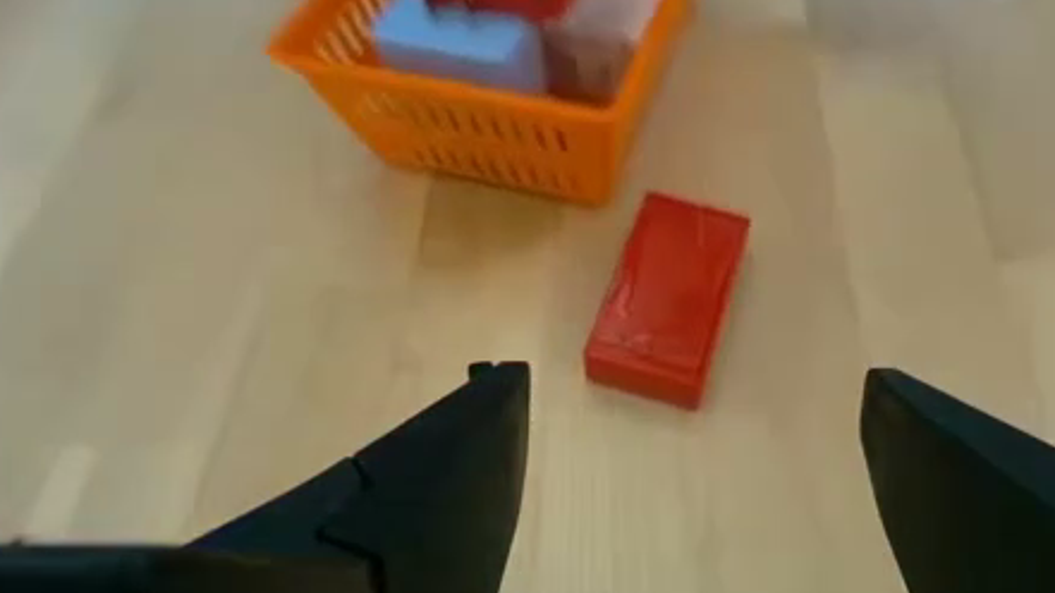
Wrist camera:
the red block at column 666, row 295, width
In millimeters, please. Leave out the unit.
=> 34
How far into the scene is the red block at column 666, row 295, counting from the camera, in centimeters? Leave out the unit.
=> 23
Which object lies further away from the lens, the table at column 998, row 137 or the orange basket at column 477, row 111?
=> table
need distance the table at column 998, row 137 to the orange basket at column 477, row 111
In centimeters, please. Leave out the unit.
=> 19
